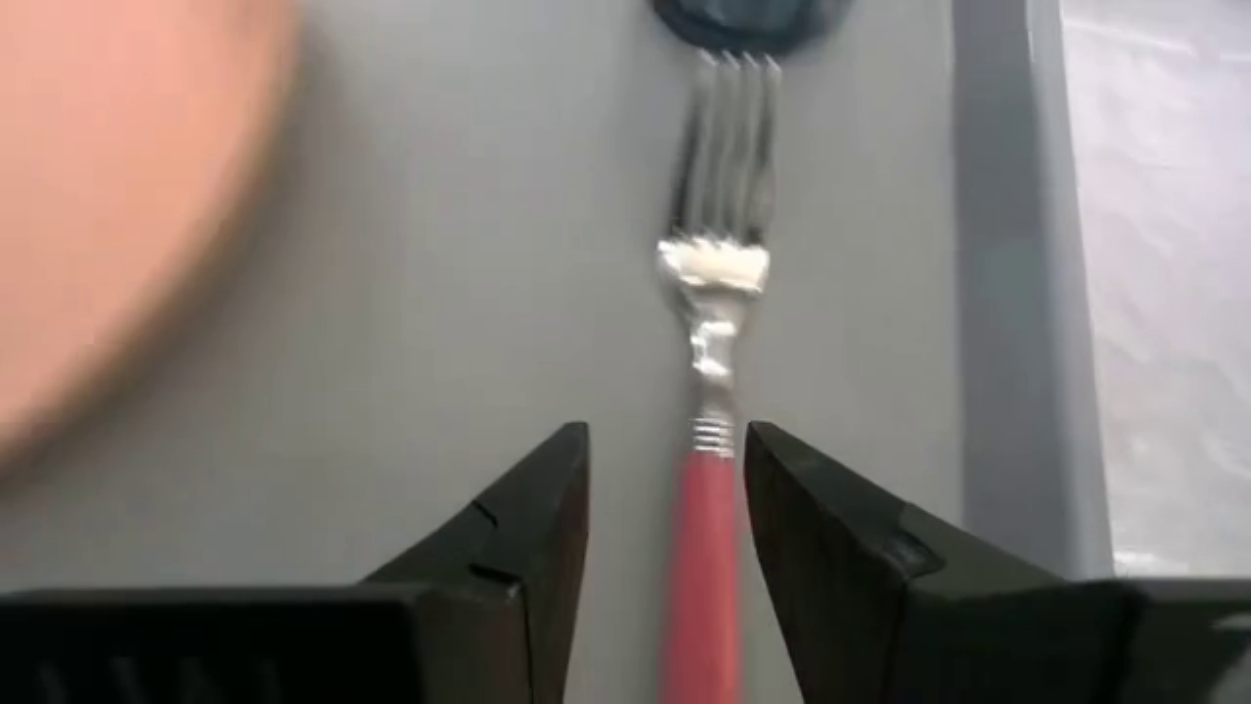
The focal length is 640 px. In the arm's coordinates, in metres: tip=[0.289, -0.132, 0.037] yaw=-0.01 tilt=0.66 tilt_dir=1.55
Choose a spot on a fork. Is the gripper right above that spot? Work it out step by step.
Fork: at (708, 335)
Spot straight below the gripper: (664, 481)
Error right in the picture ≈ 0.011 m
Error up in the picture ≈ 0.036 m
Picture right, in the arm's axes = (cos(yaw), sin(yaw)) = (cos(-0.01), sin(-0.01)) = (1.000, -0.010)
Picture up, in the arm's axes = (-sin(yaw), cos(yaw)) = (0.010, 1.000)
Move = error right · picture right + error up · picture up = 0.011 · (1.000, -0.010) + 0.036 · (0.010, 1.000) = (0.011, 0.036) m
New position = tip + move = (0.289, -0.132) + (0.011, 0.036) = (0.300, -0.096) m
Length of the move = √(0.011² + 0.036²) = 0.038 m
Lined up (within 0.02 m)? 0.038 ≥ 0.02, so no
